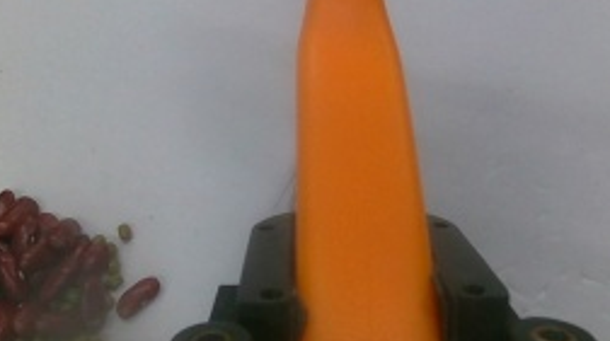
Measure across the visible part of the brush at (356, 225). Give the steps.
True size ≈ 2.2 cm
Endpoints: (297, 230), (427, 221)
Size in pixels = √((427 − 297)² + (230 − 221)²) = 130 px
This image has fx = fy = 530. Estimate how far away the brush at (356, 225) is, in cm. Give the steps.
Depth = focal length × true size ÷ size in pixels = 530 × 2.2 ÷ 130 = 9.0 cm
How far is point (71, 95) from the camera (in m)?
0.192
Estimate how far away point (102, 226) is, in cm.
16.7
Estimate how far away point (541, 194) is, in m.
0.167
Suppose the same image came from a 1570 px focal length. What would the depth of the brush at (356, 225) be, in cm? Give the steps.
Depth = focal length × true size ÷ size in pixels = 1570 × 2.2 ÷ 130 = 26.6 cm
